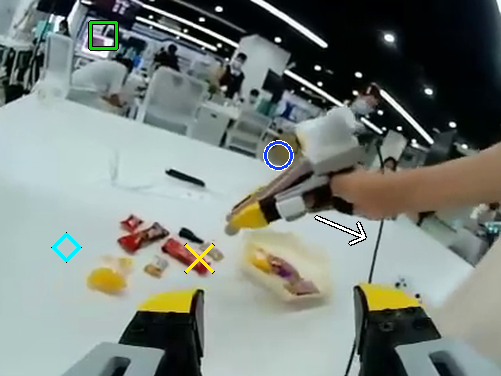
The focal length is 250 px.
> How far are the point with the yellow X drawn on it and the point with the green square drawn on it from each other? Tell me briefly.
That's roughly 289 centimeters.
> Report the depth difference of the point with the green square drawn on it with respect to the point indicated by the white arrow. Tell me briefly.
That's about 117 centimeters.
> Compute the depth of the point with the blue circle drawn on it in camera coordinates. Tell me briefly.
The point with the blue circle drawn on it sits about 462 centimeters away.
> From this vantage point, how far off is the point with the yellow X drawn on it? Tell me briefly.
41 centimeters.
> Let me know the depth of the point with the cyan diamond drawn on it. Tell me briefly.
Somewhere near 29 centimeters.
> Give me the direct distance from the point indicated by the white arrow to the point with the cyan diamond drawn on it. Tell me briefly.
Straight line: 94 centimeters.
